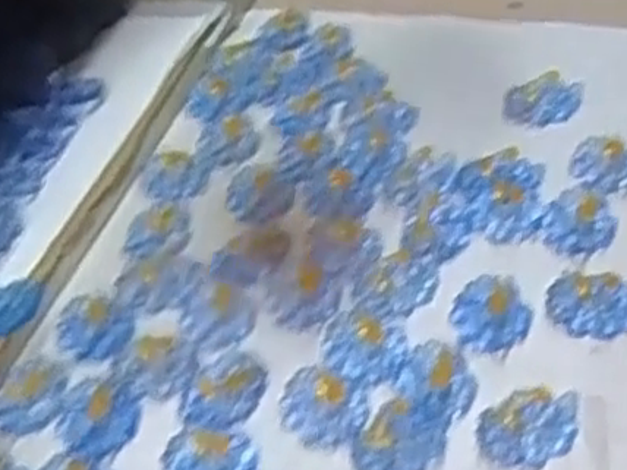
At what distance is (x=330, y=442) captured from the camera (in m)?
0.366

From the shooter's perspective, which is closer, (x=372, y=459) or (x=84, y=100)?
(x=372, y=459)

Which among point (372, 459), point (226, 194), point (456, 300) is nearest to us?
point (372, 459)

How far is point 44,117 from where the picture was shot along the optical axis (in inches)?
19.56

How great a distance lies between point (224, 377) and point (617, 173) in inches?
7.58

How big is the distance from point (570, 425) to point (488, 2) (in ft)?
1.085

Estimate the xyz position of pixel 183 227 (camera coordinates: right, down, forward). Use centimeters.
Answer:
(-6.0, -0.3, 47.9)

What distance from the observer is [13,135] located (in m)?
0.489

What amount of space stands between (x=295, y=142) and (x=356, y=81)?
49mm

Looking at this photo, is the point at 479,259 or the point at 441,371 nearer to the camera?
the point at 441,371

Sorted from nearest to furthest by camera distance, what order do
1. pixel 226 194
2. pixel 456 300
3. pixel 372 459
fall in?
pixel 372 459 < pixel 456 300 < pixel 226 194

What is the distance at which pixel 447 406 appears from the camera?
0.362 meters

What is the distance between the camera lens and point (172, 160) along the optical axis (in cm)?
49.4

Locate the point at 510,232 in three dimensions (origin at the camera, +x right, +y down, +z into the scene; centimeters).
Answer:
(8.6, -0.1, 42.7)

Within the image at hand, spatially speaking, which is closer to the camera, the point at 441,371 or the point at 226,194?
the point at 441,371

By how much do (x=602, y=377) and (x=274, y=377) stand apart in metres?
0.128

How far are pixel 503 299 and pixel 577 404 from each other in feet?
0.195

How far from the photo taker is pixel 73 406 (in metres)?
0.399

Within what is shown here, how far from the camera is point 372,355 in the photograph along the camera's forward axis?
392mm

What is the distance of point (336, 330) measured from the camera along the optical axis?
40.3 cm

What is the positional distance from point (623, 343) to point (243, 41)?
0.287m

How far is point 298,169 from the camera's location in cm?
48.1

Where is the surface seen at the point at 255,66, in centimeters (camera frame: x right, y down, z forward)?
(-3.1, -9.2, 55.6)
